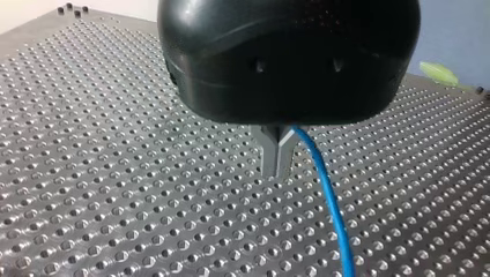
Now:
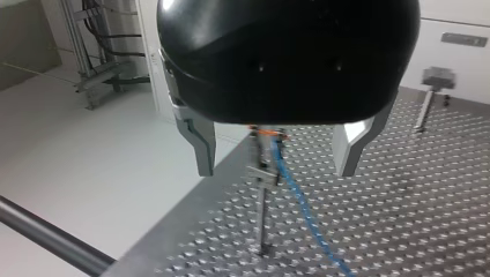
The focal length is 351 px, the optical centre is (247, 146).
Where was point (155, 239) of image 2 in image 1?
out of view
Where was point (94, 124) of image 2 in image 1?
out of view
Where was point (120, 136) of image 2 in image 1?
out of view
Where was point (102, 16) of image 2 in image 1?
out of view
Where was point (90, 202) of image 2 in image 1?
out of view
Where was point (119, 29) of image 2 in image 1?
out of view
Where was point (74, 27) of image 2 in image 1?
out of view
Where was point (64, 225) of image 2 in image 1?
out of view
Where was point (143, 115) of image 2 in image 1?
out of view
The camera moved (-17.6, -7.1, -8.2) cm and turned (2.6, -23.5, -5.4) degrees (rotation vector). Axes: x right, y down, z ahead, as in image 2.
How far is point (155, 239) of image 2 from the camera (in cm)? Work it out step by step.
Same point in image 1: out of view, so can't triangulate
Estimated depth ≈ 42.0 cm
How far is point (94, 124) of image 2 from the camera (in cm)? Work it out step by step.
Same point in image 1: out of view, so can't triangulate
Estimated depth ≈ 202.4 cm
